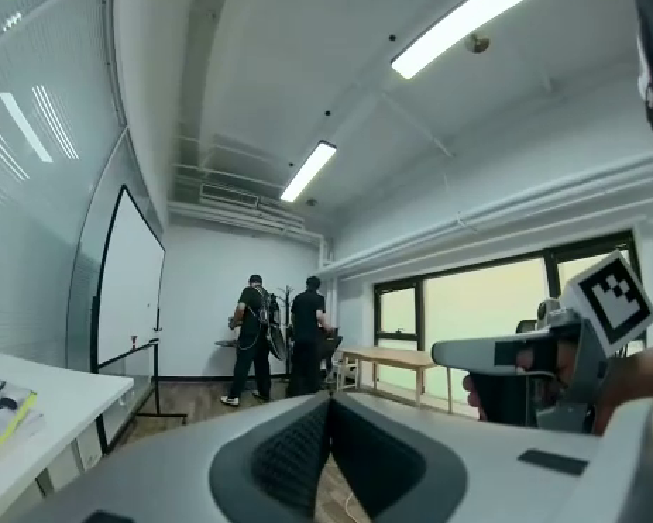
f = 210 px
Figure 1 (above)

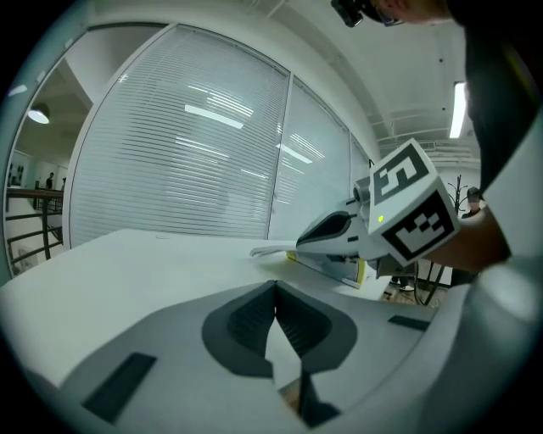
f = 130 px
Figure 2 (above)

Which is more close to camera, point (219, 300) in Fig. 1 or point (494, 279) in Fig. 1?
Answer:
point (494, 279) in Fig. 1
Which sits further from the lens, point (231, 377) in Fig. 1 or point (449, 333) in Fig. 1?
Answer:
point (231, 377) in Fig. 1
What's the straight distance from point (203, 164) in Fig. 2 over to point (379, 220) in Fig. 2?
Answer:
0.69 meters
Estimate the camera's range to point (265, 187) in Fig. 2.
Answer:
0.76 meters
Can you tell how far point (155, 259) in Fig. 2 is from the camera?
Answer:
0.24 meters
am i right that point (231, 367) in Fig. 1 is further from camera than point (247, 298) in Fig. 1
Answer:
yes
